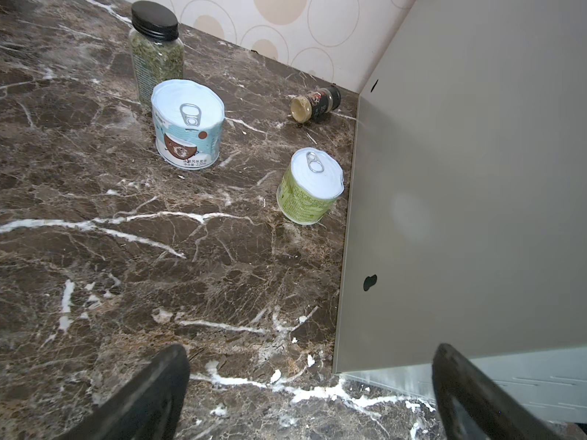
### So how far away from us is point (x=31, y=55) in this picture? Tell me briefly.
31.8cm.

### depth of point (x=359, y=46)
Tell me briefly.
53.2cm.

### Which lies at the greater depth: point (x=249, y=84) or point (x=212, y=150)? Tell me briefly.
Point (x=249, y=84) is deeper.

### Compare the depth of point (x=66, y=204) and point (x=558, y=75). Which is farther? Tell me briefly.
Point (x=66, y=204), it's more distant.

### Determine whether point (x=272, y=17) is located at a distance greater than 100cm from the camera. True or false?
False.

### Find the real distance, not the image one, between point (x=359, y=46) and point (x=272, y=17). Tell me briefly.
19.2cm

